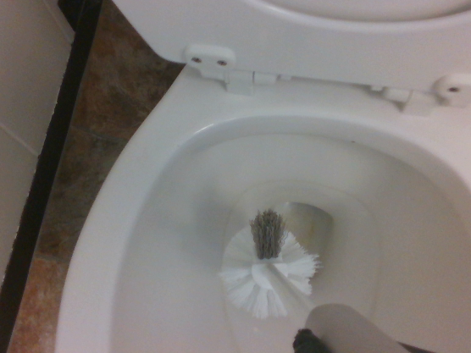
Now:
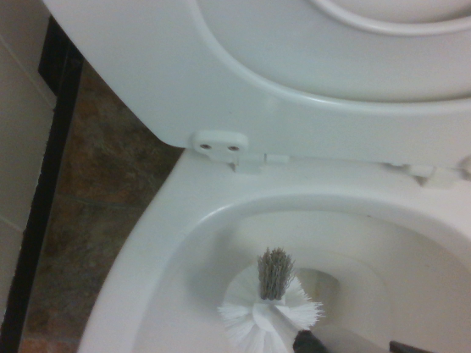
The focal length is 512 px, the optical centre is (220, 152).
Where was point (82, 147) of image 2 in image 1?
[98, 84]
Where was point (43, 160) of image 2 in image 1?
[60, 92]
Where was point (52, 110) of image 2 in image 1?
[70, 45]
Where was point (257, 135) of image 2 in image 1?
[244, 48]
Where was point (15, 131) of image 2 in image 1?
[33, 59]
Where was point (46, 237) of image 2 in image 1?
[60, 166]
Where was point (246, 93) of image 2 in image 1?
[232, 2]
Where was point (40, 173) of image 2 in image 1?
[56, 103]
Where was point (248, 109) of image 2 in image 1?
[234, 20]
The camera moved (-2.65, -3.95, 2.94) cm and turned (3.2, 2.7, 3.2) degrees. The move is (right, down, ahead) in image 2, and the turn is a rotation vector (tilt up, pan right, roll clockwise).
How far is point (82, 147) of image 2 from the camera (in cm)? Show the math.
Same point in image 1: (98, 84)
Lens distortion: small
Without the rotation = (98, 84) rotated by (-3.2, -2.7, -3.2) degrees = (70, 120)
Parallax in y = 120 - 147 = -27 px
Pixels from centre = 120 - 152 = -32 px
Depth = (focal length × move down - pixels from centre × move ahead) / parallax = (512 × (-3.95) - (-32) × 2.94) / (-27) = (-2022.4 - (-94.08)) / (-27) = -1928.32 / (-27) = 71.4 cm
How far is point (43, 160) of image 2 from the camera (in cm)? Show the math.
Same point in image 1: (60, 92)
Lens distortion: small
Without the rotation = (60, 92) rotated by (-3.2, -2.7, -3.2) degrees = (32, 130)
Parallax in y = 130 - 160 = -30 px
Pixels from centre = 130 - 152 = -22 px
Depth = (focal length × move down - pixels from centre × move ahead) / parallax = (512 × (-3.95) - (-22) × 2.94) / (-30) = (-2022.4 - (-64.68)) / (-30) = -1957.72 / (-30) = 65.3 cm
